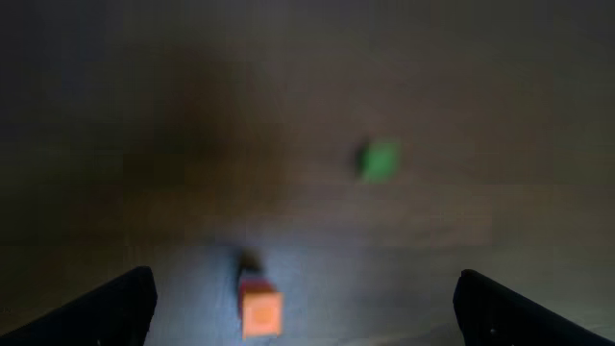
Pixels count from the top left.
<question>left/right + up/down from the gripper's centerline to the orange cube located at [259, 312]</question>
<answer>left 3.6 centimeters, down 12.0 centimeters</answer>
<question>How far in front of the tool tip does the orange cube located at [259, 312] sit along the gripper's pointing direction, ignoring sideways offset?</question>
<answer>8.7 centimeters</answer>
<question>Looking at the image, does the green cube located at [379, 160] sit to the right of the end effector?</question>
<answer>yes</answer>
<question>How much more must the gripper move forward for its fingers to be level with the green cube located at [379, 160]?</question>
<answer>21.0 centimeters</answer>
